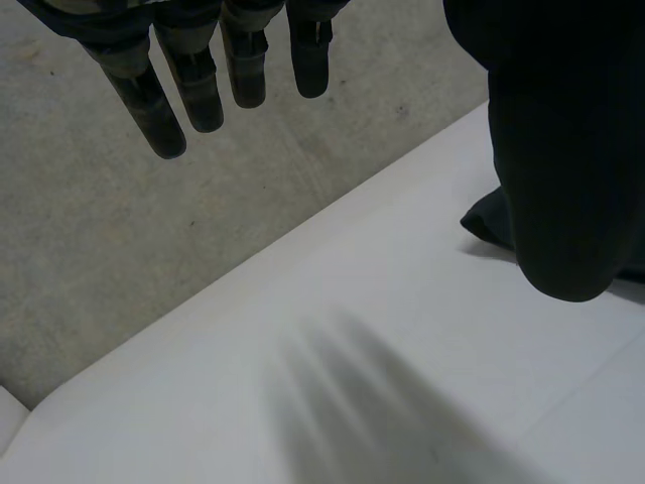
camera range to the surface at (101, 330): 617 mm
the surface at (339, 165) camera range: 702 mm
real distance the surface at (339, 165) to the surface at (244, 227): 198 mm
